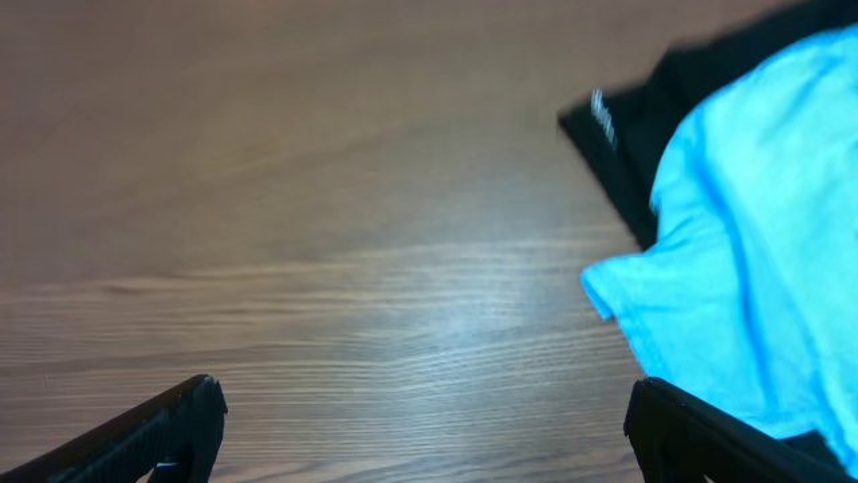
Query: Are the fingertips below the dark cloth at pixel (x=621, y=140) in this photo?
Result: Yes.
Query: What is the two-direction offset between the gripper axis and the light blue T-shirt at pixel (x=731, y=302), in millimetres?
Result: It's 219 millimetres right and 99 millimetres down.
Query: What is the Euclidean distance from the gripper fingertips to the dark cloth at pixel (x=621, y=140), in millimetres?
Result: Estimated at 325 millimetres.
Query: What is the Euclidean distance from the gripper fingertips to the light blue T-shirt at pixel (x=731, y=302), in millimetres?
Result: Estimated at 308 millimetres.
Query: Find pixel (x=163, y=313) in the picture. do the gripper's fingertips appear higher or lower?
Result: In the picture, the gripper's fingertips appear lower than pixel (x=163, y=313).
